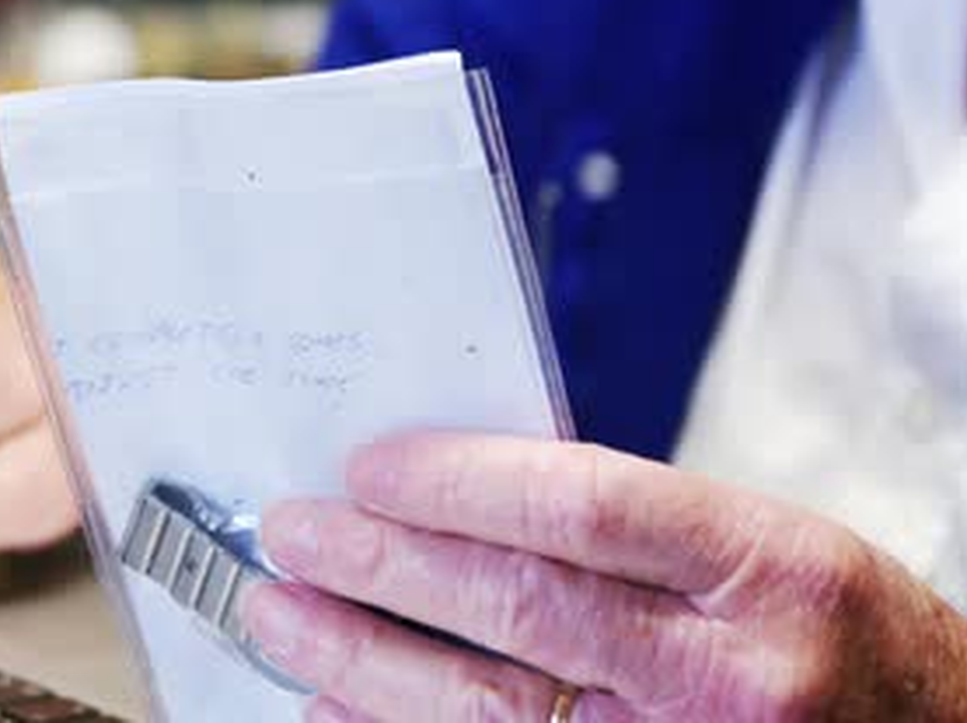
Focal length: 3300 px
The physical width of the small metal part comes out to 0.02 m.
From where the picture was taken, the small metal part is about 0.59 m away.
